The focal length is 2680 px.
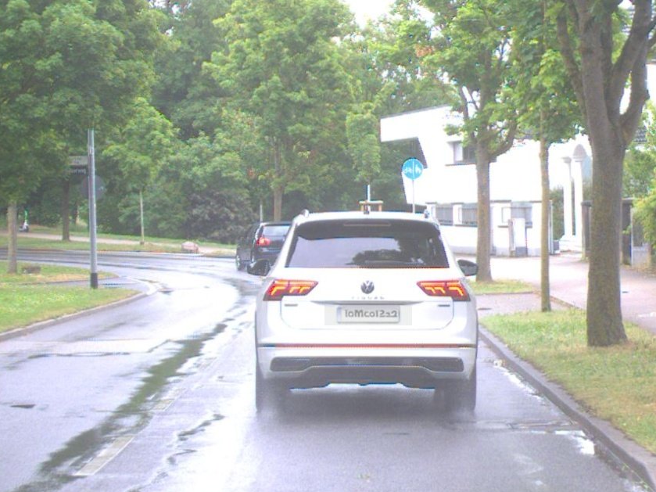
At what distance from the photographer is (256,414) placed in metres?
20.5

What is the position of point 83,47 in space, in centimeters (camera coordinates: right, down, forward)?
(-518, -417, 5689)

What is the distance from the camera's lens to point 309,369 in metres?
20.7

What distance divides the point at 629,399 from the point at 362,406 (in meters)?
2.05

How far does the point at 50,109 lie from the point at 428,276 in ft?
123

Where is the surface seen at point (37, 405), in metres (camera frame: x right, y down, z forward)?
(-2.39, 1.30, 22.08)

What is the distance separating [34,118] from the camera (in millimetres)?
57191

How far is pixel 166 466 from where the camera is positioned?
16707 millimetres

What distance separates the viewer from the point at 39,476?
16.2 meters

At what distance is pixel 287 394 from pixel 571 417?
2.22 metres

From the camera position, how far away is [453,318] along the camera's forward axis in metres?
20.7

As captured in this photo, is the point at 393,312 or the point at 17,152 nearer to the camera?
the point at 393,312

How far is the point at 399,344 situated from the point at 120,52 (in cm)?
3742

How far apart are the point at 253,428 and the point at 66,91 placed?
3872 cm

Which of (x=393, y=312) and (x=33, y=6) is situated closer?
(x=393, y=312)

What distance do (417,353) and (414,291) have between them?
1.58 ft

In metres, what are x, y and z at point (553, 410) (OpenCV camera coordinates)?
(1.81, 1.31, 21.46)

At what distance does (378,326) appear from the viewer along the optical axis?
67.9 ft

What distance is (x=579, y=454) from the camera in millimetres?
17278

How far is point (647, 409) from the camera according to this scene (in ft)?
63.6
